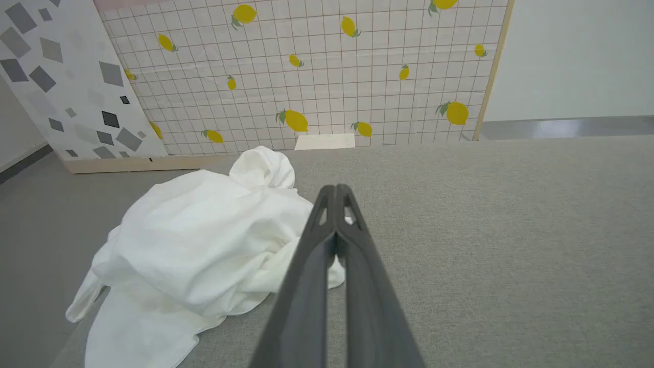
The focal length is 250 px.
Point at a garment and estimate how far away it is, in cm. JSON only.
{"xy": [204, 245], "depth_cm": 18.0}
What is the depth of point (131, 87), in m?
0.902
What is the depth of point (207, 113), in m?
0.956
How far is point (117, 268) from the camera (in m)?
0.188
